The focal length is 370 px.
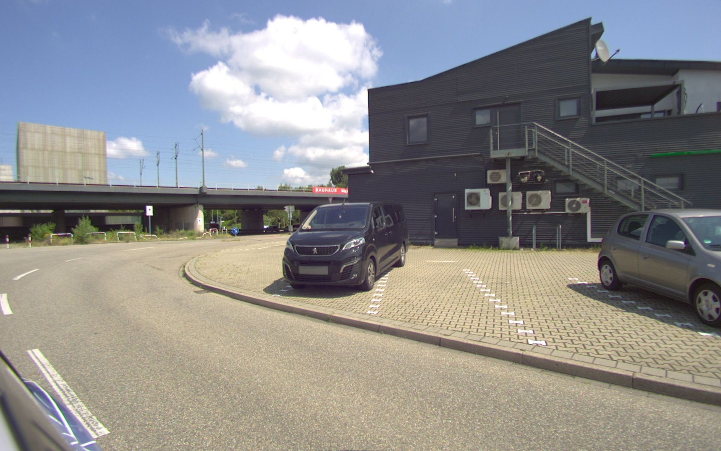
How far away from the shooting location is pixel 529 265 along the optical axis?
1028 cm

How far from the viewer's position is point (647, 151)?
13.9 m

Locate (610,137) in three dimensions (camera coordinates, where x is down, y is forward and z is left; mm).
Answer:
(-3205, 14322, -9779)

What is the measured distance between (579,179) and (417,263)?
26.1ft

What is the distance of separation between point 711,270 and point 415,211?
12.5 meters

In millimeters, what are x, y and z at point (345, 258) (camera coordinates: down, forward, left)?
(654, 7353, 188)

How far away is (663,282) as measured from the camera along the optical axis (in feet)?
19.1

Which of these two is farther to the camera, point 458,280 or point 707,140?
point 707,140

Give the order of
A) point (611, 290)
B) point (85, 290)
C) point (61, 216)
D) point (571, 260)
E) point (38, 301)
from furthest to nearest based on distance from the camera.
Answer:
point (61, 216) > point (571, 260) > point (85, 290) > point (38, 301) > point (611, 290)

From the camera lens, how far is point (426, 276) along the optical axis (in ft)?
29.4

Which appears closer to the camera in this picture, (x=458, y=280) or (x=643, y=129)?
(x=458, y=280)

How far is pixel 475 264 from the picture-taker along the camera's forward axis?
36.0 feet

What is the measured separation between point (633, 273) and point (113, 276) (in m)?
13.4

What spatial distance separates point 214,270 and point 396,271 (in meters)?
5.79

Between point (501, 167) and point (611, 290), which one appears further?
point (501, 167)

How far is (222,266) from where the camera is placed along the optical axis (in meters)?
12.7

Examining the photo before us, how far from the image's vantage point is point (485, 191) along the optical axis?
15.4m

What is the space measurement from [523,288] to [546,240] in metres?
8.86

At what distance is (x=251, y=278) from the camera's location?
32.3ft

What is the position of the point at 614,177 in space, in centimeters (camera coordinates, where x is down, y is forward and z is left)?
(-172, 1428, -989)

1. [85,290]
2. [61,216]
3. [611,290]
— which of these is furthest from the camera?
[61,216]

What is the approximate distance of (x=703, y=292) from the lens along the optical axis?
5.01 metres

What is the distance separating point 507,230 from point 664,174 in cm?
569
